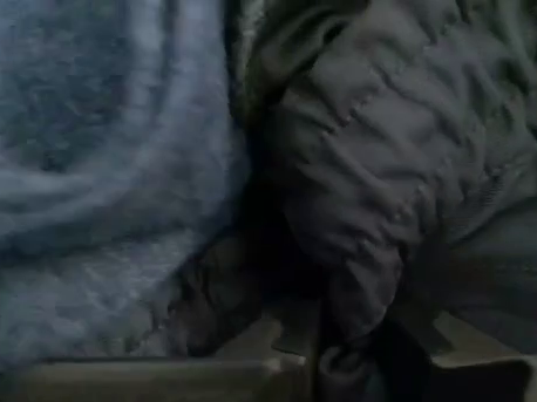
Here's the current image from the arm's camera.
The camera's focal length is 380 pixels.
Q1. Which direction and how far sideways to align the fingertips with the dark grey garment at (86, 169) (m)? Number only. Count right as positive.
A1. -0.050

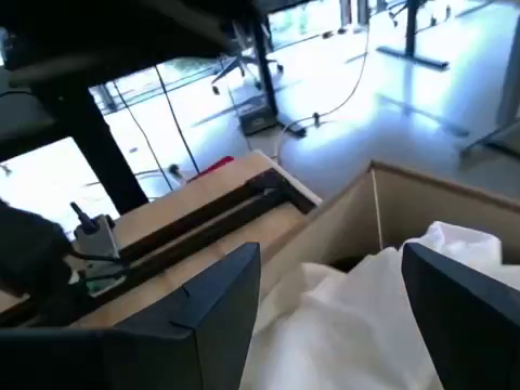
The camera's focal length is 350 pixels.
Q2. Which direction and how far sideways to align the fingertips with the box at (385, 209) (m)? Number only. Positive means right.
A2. +0.069

